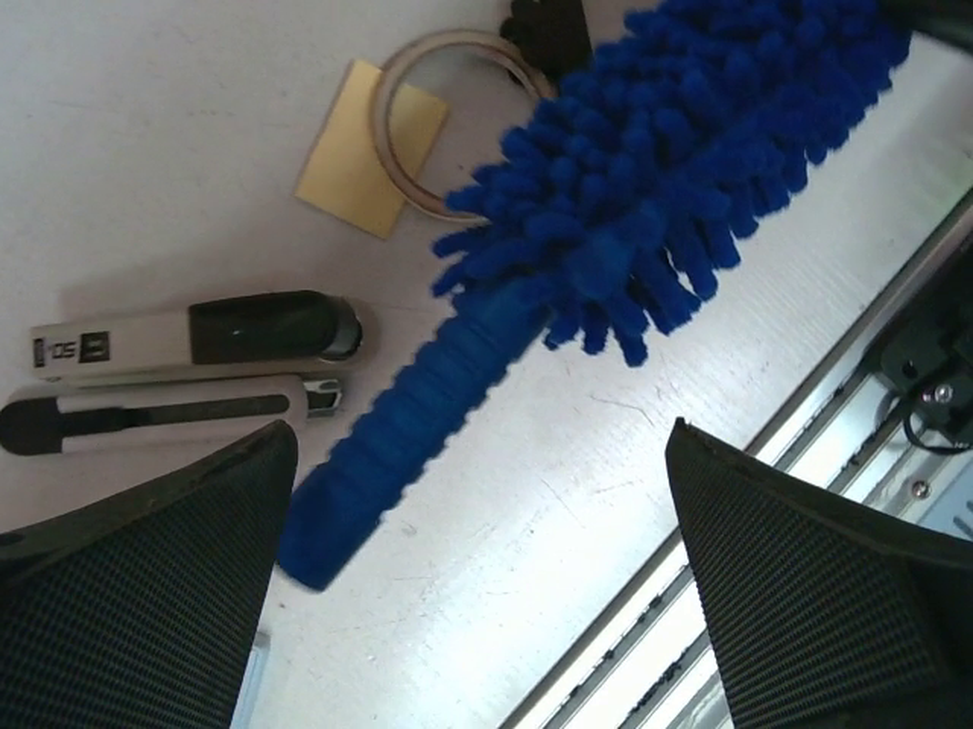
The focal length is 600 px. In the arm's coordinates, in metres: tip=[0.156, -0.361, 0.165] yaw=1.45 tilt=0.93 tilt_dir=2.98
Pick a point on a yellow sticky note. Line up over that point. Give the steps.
Yellow sticky note: pixel (345, 183)
Spot straight below the gripper: (466, 415)
Gap right in the picture ≈ -0.060 m
Gap up in the picture ≈ 0.116 m
Picture right, in the arm's axes = (cos(yaw), sin(yaw)) = (cos(1.45), sin(1.45)) = (0.121, 0.993)
Picture up, in the arm's axes = (-sin(yaw), cos(yaw)) = (-0.993, 0.121)
Move = gap right × picture right + gap up × picture up = -0.060 × (0.121, 0.993) + 0.116 × (-0.993, 0.121) = (-0.122, -0.046) m
Target = tip + move = (0.156, -0.361) + (-0.122, -0.046) = (0.034, -0.407) m
Distance to move = √((-0.122)² + (-0.046)²) = 0.130 m
Lined up before moving (within 0.02 m)? 0.130 ≥ 0.02, so no
